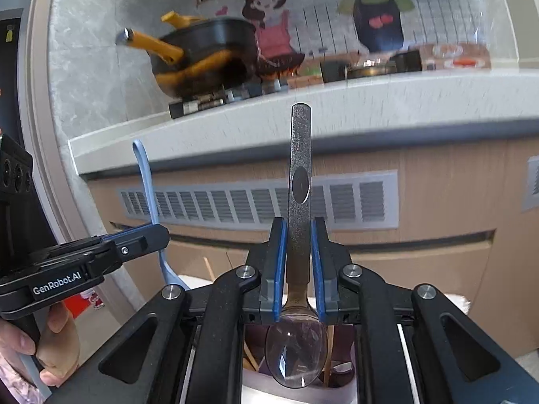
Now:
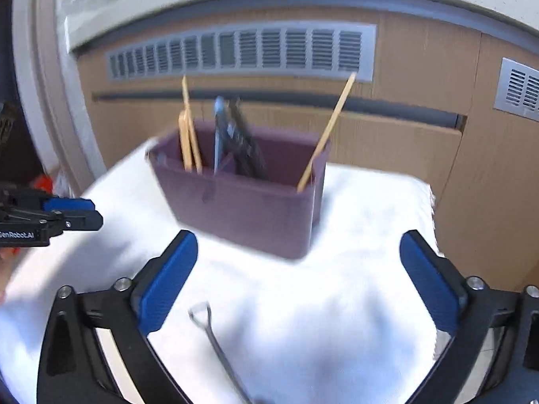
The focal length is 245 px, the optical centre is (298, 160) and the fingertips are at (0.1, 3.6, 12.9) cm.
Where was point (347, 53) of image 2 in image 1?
[370, 204]
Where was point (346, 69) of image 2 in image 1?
[371, 219]
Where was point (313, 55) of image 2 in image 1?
[334, 212]
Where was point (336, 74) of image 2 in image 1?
[360, 225]
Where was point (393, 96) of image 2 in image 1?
[421, 234]
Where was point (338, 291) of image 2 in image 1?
out of view
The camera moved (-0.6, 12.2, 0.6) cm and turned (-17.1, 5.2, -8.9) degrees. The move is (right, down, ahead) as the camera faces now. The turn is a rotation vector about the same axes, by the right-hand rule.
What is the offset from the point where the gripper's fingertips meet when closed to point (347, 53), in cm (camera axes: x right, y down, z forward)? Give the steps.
In image 1: (370, 204)
Lens distortion: too large to triangulate
Depth: about 30.6 cm
Right of the camera: about 6.8 cm
Down from the camera: about -14.6 cm
From the fingertips = (right, down, depth) - fingertips = (6.8, -14.6, 30.6) - (0.1, 3.6, 12.9) = (6.7, -18.2, 17.7) cm
Would closing now pinch that exact spot? no
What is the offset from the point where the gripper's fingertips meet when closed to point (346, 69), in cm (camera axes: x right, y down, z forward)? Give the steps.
In image 1: (371, 219)
Lens distortion: too large to triangulate
Depth: about 31.9 cm
Right of the camera: about 6.8 cm
Down from the camera: about -12.7 cm
From the fingertips = (right, down, depth) - fingertips = (6.8, -12.7, 31.9) - (0.1, 3.6, 12.9) = (6.7, -16.3, 19.0) cm
Would closing now pinch that exact spot? no
